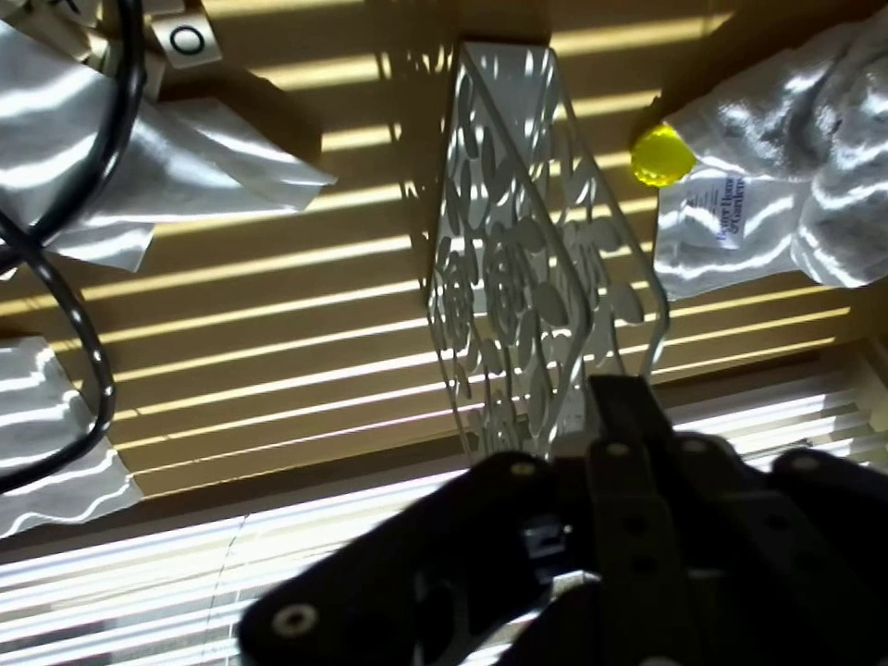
Q1. For a 5 cm opening, is the yellow cap narrow enough?
A: Yes
B: No
A1. A

Q2. i need the depth for the yellow cap
A: 72.3 cm
B: 33.1 cm
A2. B

